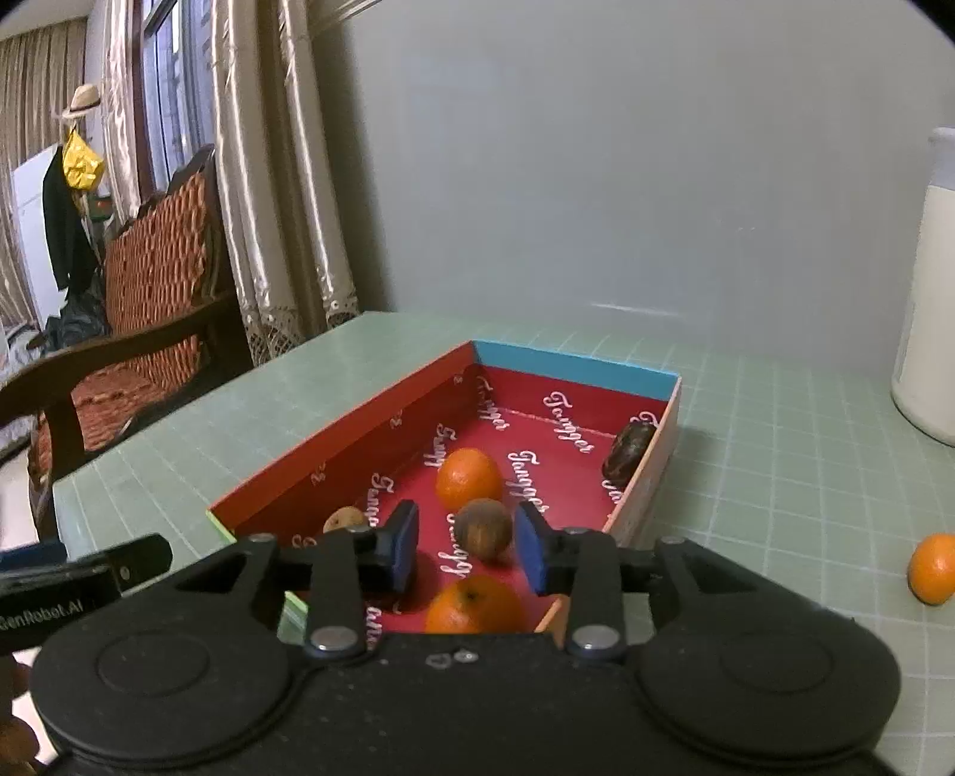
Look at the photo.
<question>To line the dark date-like fruit near (x=631, y=449) up vertically with the brown round fruit near (x=482, y=529) in the picture, must the dark date-like fruit near (x=631, y=449) slide to the left?</question>
<answer>yes</answer>
<question>To push the dark date-like fruit near (x=631, y=449) away from the brown round fruit near (x=482, y=529), which side of the dark date-like fruit near (x=631, y=449) does my hand go on, right or left, from the camera's view?</question>
<answer>left</answer>
